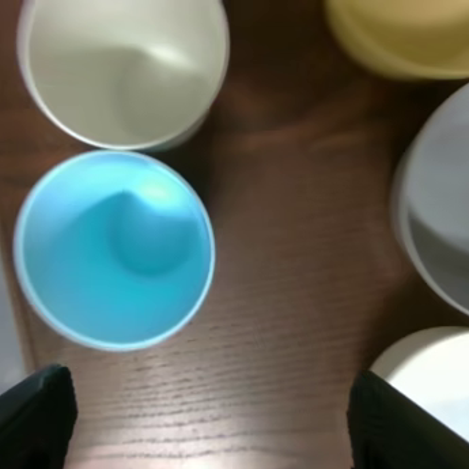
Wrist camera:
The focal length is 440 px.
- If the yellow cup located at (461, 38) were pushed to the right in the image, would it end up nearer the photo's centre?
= no
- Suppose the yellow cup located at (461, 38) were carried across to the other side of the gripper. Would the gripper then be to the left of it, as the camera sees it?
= no
